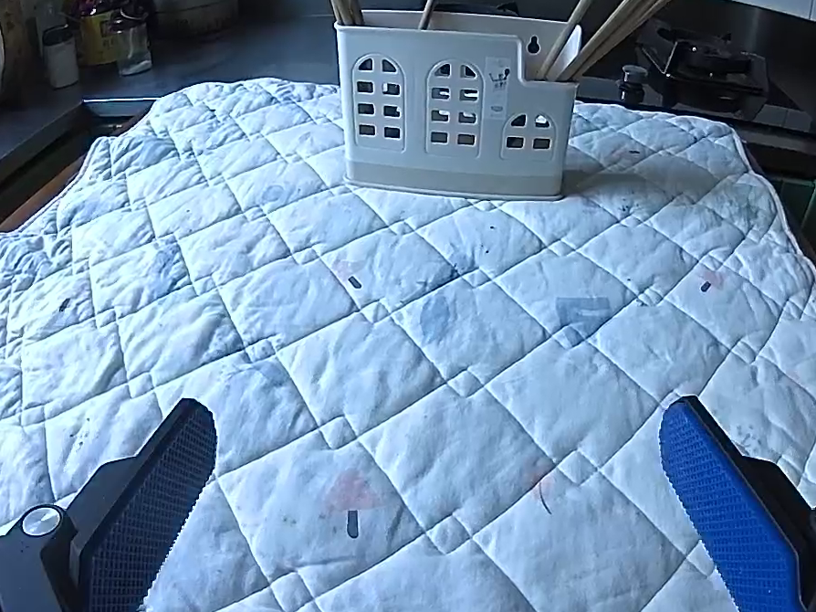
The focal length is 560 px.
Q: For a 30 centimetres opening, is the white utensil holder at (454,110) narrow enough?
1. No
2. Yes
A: 2. Yes
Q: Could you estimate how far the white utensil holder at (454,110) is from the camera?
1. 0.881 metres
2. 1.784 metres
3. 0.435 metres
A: 3. 0.435 metres
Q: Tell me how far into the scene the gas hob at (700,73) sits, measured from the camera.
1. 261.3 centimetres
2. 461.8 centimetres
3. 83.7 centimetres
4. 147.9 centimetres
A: 3. 83.7 centimetres
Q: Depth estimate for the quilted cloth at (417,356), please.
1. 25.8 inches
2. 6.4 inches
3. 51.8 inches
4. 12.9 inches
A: 4. 12.9 inches
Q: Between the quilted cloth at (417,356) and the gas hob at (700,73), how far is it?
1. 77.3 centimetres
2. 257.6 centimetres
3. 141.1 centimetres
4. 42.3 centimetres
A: 1. 77.3 centimetres
